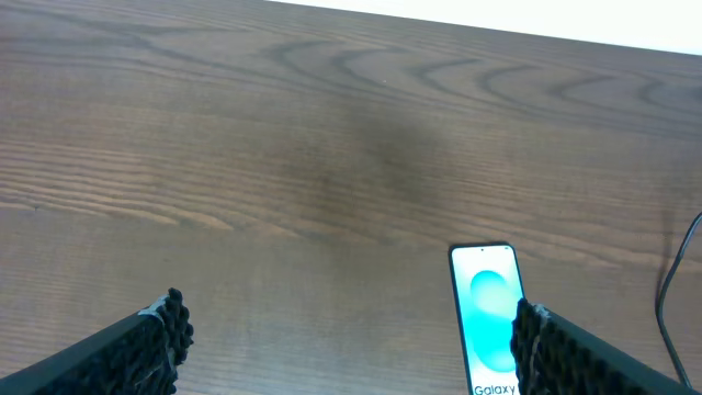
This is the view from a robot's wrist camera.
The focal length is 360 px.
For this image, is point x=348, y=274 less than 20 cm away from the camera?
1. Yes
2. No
2
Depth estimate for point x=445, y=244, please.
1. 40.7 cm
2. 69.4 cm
1
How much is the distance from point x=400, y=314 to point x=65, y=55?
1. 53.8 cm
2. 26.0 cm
1
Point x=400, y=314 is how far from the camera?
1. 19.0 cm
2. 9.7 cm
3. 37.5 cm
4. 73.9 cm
3
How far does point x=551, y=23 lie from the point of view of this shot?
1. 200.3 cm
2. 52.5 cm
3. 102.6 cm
2
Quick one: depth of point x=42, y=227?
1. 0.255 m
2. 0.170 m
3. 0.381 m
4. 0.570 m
3
